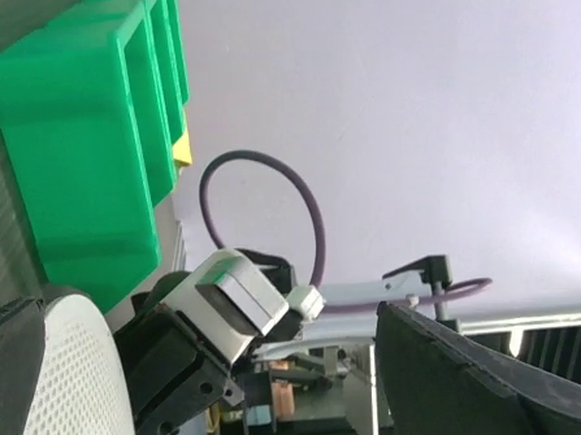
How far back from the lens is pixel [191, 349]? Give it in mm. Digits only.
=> 310
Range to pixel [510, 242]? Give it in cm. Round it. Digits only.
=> 115
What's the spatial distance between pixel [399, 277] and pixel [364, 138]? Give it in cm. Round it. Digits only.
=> 49
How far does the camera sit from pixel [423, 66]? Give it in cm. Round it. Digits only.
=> 97
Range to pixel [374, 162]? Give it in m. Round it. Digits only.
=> 1.03
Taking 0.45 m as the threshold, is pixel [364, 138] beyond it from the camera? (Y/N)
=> Y.
